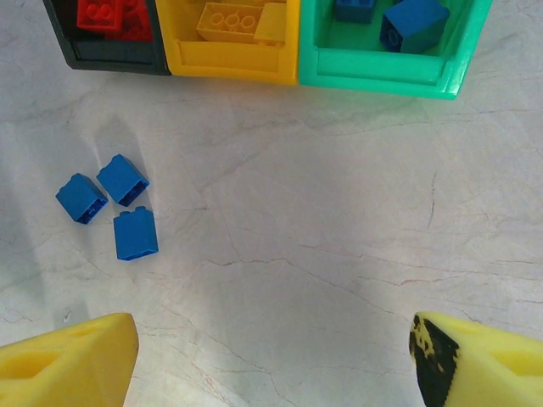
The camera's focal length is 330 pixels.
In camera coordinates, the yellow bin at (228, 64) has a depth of 28 centimetres.
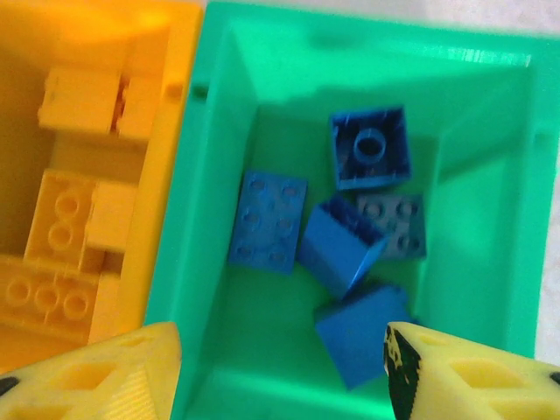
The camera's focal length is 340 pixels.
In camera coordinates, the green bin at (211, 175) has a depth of 12 centimetres.
